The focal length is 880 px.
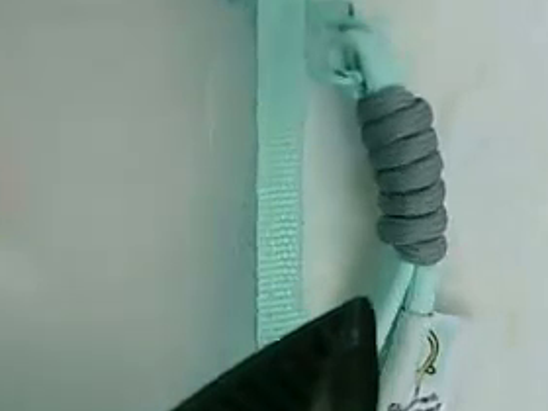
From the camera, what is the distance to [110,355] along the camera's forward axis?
0.219 m

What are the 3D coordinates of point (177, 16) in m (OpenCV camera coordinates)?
(-0.022, -0.044, 0.214)

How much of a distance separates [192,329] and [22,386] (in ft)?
0.133

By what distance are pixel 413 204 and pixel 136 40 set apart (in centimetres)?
7.6

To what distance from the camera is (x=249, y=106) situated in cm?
21.4

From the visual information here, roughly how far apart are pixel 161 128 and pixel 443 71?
6.9cm

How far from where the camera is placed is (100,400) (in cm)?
22.0

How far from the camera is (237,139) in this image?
0.215 metres

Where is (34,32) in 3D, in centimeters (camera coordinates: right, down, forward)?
(-5.4, -4.0, 21.5)

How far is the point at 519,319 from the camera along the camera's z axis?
8.47 inches

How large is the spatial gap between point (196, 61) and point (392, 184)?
55mm

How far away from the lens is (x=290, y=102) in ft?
0.665

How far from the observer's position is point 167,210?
0.217 metres

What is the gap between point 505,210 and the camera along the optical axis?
214 millimetres

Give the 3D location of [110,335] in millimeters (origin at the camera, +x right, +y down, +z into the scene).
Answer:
(-38, 31, 219)

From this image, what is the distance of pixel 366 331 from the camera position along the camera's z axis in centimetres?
12.9

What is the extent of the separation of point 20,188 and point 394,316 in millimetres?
92

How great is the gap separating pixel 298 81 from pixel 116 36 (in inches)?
1.76
